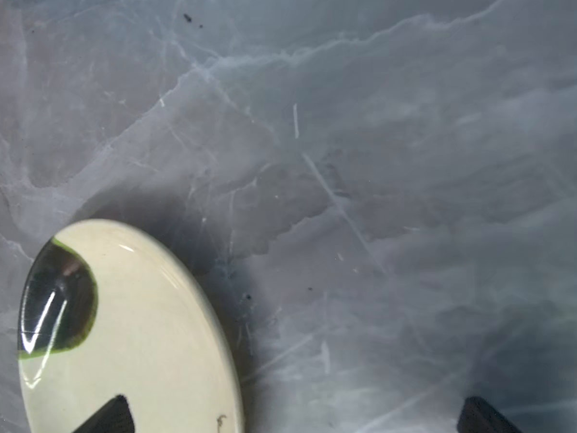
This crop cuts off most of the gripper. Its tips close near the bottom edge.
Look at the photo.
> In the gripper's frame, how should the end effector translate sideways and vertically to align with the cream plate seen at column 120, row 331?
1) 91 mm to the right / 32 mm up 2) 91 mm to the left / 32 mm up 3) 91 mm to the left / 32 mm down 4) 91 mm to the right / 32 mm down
3
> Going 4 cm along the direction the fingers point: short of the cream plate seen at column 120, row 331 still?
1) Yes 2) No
1
